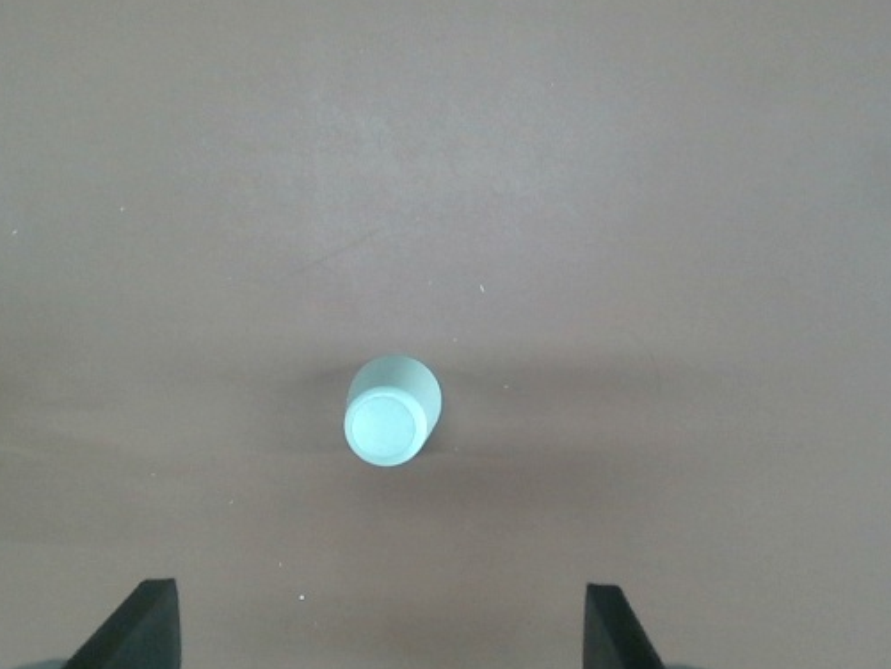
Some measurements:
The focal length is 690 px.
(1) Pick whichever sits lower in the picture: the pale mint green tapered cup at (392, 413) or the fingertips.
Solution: the fingertips
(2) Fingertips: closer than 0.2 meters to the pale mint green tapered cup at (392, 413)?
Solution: nope
